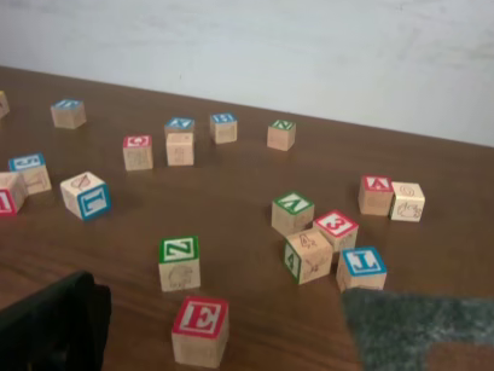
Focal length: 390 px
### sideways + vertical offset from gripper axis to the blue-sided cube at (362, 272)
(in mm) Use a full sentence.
Aligning the claw with the blue-sided cube at (362, 272) in the tool frame takes 53 mm right and 141 mm down.

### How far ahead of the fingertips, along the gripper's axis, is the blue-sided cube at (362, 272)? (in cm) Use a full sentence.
Measured along the approach axis, the fingertips are short of the blue-sided cube at (362, 272) by 16.8 cm.

